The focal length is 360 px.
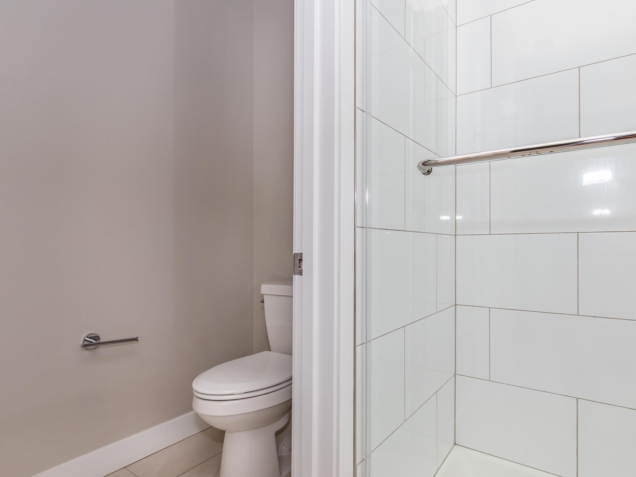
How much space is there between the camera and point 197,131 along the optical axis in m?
1.81

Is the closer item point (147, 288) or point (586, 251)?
point (586, 251)

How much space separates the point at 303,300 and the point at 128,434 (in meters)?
1.23

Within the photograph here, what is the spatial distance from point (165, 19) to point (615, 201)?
1909 millimetres

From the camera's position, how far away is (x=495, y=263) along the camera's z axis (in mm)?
1173

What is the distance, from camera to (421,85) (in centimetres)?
100

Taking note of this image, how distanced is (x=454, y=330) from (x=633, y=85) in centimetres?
88

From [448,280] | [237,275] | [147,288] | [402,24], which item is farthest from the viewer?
[237,275]

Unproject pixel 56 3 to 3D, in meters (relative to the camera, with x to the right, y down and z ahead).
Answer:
(-0.96, -0.86, 1.35)

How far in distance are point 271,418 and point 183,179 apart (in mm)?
1131

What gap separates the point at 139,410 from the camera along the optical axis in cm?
156

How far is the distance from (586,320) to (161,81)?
188 centimetres

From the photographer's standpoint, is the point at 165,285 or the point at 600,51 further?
the point at 165,285

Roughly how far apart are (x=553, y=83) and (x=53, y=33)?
172cm

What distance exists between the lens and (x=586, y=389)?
103cm

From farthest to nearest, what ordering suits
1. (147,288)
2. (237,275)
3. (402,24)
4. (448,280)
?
(237,275)
(147,288)
(448,280)
(402,24)

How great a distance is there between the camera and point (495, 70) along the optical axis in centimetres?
118

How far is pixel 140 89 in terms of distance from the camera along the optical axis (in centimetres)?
159

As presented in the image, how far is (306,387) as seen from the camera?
79 centimetres

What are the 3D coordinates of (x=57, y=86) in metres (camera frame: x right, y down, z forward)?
(-0.95, -0.56, 1.35)

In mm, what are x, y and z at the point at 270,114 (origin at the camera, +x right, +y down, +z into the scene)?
(-265, -693, 2026)

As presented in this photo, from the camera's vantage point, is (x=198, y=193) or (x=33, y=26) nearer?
(x=33, y=26)

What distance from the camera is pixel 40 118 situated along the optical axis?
1.31 meters
